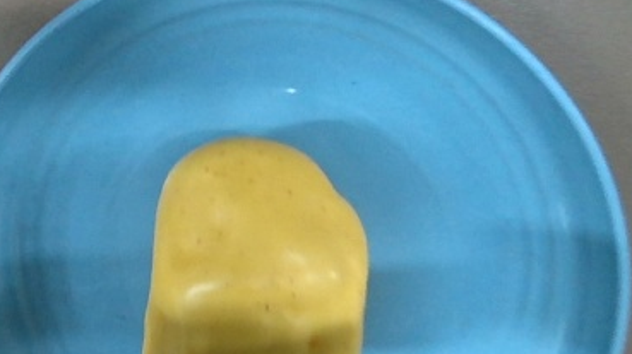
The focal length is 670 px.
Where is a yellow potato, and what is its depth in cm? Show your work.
Position in the image: (259, 272)
Opposite edges: (151, 292), (361, 311)
Span in pixels = sqrt((361 - 151)^2 + (311 - 292)^2) = 211 px
True span: about 5.3 cm
Depth = focal length * true span / span in pixels = 670 * 5.3 / 211 = 16.8 cm
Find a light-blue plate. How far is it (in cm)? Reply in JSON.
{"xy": [465, 158], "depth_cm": 18.5}
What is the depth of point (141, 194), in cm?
20.1
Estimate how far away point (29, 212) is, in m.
0.202
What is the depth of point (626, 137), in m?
0.189
